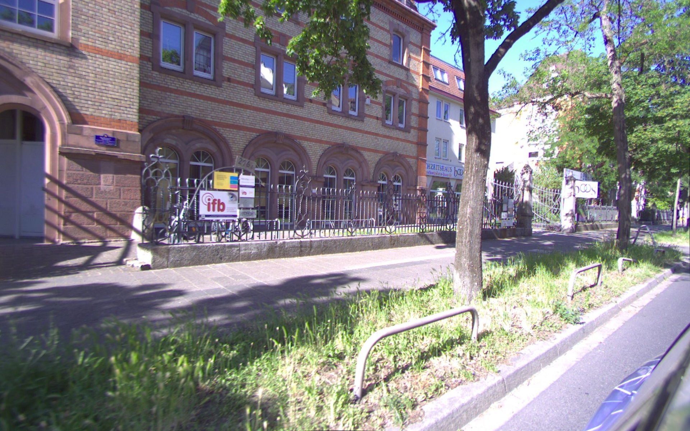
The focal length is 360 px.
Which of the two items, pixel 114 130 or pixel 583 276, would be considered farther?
pixel 114 130

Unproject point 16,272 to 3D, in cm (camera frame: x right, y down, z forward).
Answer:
(-468, 85, 516)

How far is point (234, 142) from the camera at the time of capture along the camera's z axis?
12.8 metres

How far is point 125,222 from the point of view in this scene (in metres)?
8.86

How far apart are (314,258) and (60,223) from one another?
5931 millimetres

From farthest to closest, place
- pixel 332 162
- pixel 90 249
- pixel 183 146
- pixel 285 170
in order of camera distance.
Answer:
pixel 332 162 > pixel 285 170 > pixel 183 146 > pixel 90 249

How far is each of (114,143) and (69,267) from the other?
417 cm

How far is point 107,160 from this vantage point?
8.61 meters

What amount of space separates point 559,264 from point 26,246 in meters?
11.0

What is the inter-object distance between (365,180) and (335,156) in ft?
6.57

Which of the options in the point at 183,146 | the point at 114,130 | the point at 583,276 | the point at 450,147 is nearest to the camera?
the point at 583,276

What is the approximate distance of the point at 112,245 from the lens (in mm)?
7959

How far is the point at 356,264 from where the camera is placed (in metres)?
6.80

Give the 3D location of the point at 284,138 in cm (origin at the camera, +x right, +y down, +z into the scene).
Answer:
(-223, -279, 1413)

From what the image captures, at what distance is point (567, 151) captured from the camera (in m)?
33.4

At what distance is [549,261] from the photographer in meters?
7.38

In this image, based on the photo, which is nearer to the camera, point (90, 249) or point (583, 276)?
point (583, 276)

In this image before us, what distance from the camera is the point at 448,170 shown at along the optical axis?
29.7m

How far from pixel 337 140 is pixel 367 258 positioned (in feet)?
30.2

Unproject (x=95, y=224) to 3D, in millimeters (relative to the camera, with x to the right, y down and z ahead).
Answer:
(-5813, 303, 8457)

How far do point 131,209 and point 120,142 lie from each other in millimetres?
1603

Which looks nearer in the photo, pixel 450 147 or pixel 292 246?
pixel 292 246

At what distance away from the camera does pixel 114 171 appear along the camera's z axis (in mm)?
8711
